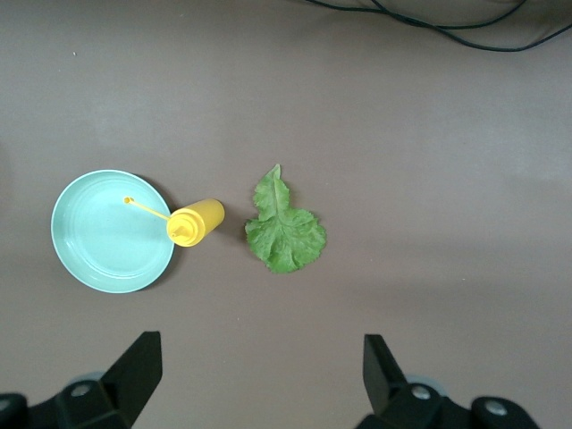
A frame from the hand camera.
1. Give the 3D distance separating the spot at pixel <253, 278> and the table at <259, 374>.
Approximately 17.3 centimetres.
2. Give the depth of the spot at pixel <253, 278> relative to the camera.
Somewhere near 57.3 centimetres.
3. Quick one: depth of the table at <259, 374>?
Estimated at 59.5 centimetres.
